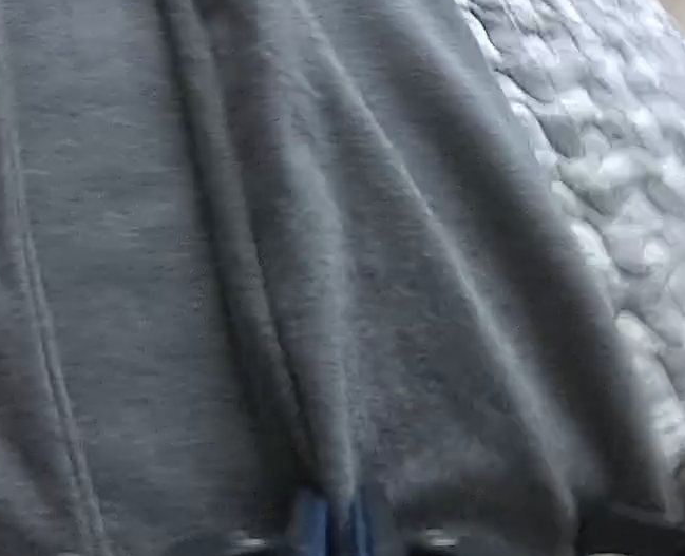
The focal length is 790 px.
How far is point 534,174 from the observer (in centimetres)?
23.9

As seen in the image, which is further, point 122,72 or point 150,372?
point 122,72

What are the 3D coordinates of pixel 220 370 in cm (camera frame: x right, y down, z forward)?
(-2.7, 2.0, 17.3)

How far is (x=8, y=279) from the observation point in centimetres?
16.4

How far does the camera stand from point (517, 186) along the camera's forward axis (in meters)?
0.23

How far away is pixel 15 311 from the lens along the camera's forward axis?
160 mm

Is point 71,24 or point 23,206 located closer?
point 23,206

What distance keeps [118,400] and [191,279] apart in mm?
36

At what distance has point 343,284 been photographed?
0.19 meters

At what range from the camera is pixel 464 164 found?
23.7 cm

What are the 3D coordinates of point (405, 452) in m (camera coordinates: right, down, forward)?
(0.015, 0.040, 0.177)

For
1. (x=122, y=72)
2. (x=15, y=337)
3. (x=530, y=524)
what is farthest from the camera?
(x=122, y=72)

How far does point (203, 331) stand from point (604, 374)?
108 mm

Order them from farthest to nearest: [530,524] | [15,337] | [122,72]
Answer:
[122,72] → [530,524] → [15,337]

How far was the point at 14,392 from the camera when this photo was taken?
0.495 feet

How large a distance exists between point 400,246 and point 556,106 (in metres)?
0.12

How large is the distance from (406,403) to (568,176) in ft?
0.41

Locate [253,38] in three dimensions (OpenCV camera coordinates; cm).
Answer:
(-2.6, -7.0, 22.3)

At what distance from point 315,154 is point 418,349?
58 millimetres

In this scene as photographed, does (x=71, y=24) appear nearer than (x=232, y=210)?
No

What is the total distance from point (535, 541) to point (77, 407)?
109 mm

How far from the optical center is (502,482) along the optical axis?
0.591ft

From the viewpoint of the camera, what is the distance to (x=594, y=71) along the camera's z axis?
0.32 meters
